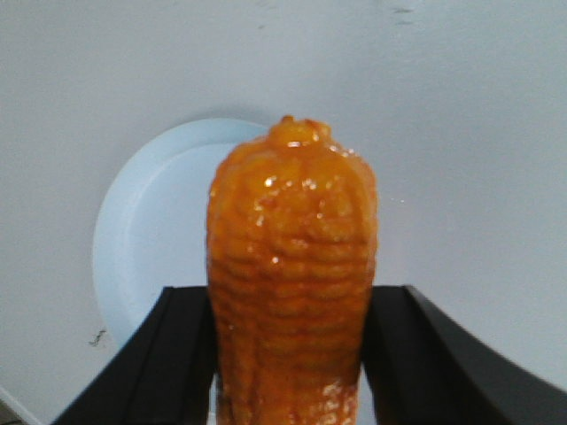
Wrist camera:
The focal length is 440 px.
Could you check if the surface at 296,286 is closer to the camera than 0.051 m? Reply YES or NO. NO
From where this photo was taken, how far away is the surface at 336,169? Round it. 0.10 m
